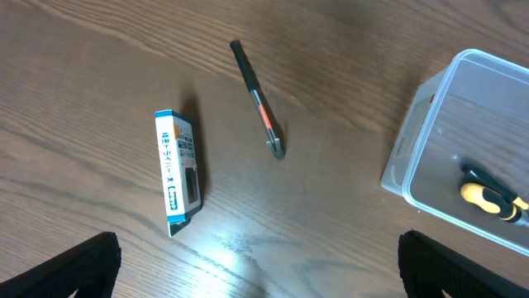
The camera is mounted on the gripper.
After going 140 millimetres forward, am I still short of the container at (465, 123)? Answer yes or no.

Yes.

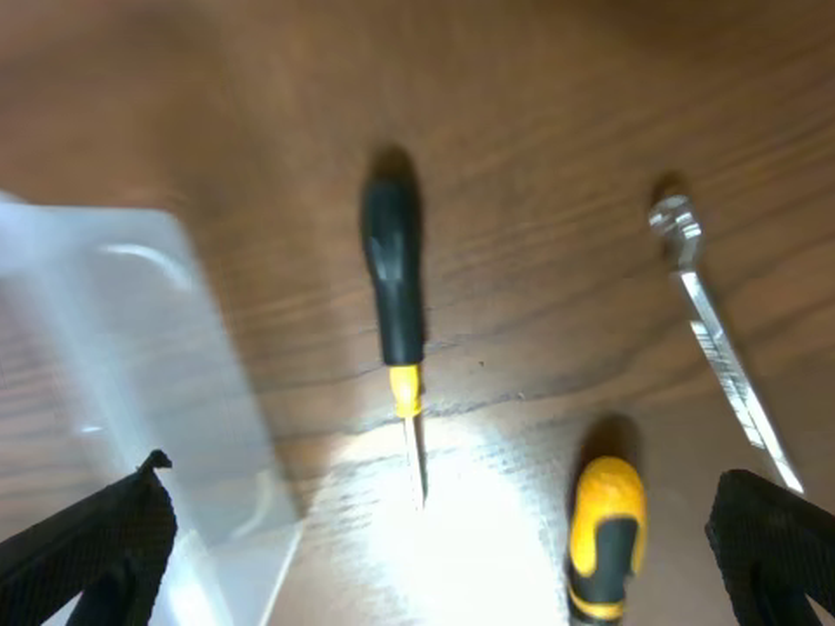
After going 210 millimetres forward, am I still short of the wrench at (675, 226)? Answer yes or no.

No.

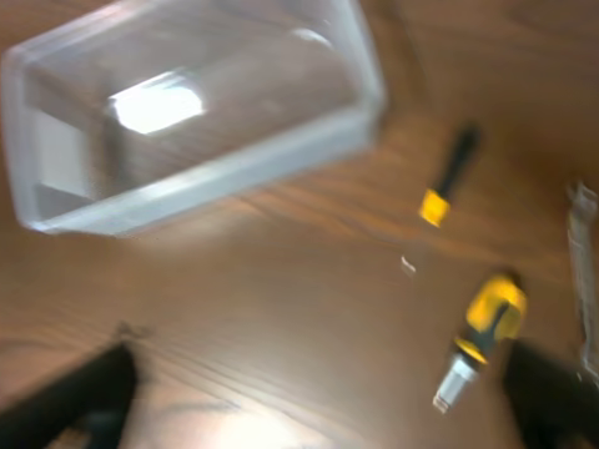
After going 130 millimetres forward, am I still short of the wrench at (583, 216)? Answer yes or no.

Yes.

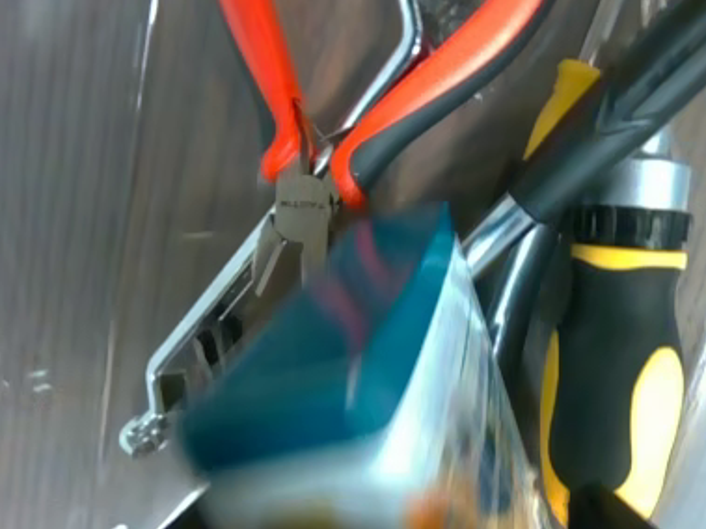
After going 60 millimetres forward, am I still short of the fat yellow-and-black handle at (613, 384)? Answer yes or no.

No.

